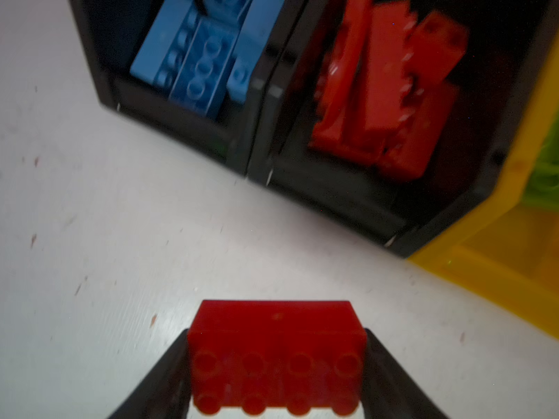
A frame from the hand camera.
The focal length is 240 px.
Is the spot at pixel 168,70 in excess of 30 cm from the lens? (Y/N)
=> N
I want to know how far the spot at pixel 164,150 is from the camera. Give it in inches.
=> 7.8 in or so.
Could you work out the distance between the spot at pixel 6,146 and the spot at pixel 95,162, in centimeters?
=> About 8.2 cm, straight-line.
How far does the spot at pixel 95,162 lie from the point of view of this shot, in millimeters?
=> Maybe 199 mm.
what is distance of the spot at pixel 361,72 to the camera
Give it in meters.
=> Looks like 0.156 m.
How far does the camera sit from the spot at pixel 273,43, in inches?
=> I'd estimate 4.9 in.
